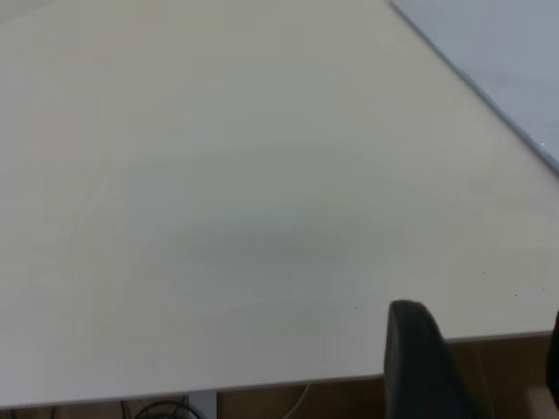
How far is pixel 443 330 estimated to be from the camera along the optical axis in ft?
1.53

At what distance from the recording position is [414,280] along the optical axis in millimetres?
486

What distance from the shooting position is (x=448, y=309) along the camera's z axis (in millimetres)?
474

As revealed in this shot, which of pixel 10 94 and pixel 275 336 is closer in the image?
pixel 275 336

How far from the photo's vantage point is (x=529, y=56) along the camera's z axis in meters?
0.59

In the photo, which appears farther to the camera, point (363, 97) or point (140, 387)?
point (363, 97)

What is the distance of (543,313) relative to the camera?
0.47 meters

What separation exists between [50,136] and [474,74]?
0.46 meters

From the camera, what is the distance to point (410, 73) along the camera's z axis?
58.7 centimetres

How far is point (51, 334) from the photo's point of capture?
1.557 feet

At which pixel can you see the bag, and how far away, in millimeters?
(498,62), 590 millimeters

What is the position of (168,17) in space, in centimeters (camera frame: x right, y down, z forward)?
(-13.8, -23.4, 63.3)

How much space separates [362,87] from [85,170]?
0.993 feet

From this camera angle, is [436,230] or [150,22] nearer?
[436,230]

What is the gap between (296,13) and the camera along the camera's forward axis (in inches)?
24.80

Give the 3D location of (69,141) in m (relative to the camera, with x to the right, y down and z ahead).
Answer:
(-0.225, -0.077, 0.561)

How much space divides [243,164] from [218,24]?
7.59 inches

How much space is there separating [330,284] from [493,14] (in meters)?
0.38
